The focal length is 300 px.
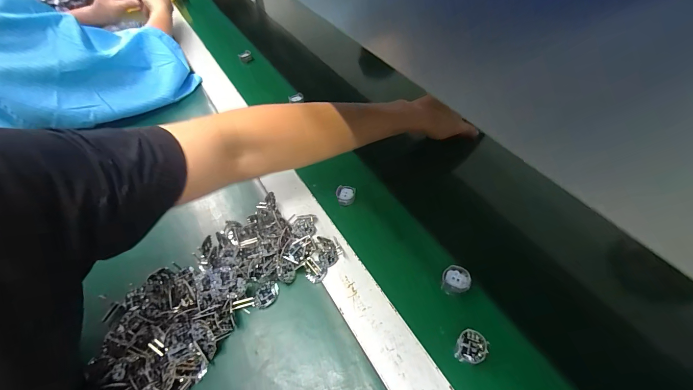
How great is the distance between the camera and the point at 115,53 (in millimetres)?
494

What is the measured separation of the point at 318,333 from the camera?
30.6 cm

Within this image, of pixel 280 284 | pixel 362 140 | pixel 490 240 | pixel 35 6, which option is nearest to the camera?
pixel 280 284

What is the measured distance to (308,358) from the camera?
0.29 meters

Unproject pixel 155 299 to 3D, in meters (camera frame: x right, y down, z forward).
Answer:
(-0.204, 0.112, 0.321)

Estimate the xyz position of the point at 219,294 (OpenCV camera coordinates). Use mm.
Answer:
(-129, 101, 307)

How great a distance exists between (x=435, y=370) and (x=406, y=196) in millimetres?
360

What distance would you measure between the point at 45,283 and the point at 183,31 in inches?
27.05

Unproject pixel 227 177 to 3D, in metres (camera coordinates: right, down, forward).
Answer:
(-0.122, -0.018, 0.310)

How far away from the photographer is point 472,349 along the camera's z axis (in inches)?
11.42

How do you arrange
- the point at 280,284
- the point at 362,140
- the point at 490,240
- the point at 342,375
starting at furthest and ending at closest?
1. the point at 490,240
2. the point at 362,140
3. the point at 280,284
4. the point at 342,375

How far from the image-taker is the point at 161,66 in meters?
0.55

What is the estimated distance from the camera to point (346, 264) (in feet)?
1.14

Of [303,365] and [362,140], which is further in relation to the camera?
[362,140]

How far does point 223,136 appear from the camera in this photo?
0.29m

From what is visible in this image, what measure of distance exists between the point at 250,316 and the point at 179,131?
19.6 cm

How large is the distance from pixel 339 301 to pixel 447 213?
604mm

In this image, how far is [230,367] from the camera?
290mm

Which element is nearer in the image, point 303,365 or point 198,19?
point 303,365

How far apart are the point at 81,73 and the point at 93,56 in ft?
0.10

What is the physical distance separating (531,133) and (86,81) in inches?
24.61

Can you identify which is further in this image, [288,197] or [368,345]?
[288,197]

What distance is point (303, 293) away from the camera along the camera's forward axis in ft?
1.08
